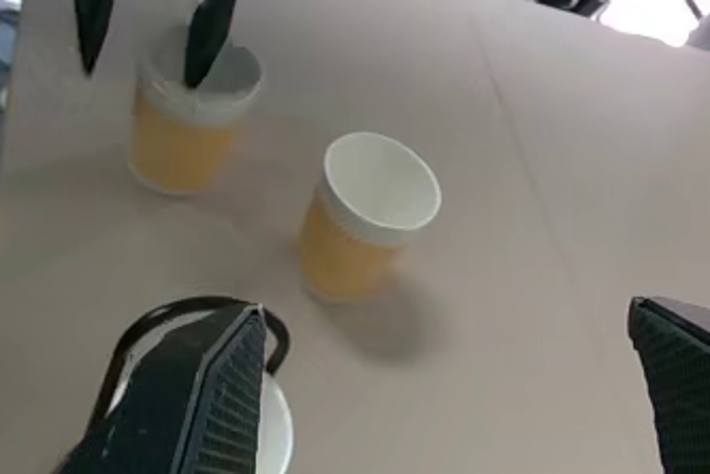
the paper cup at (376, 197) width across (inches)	2.4
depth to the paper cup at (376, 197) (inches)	20.1
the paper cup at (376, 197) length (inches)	3.9
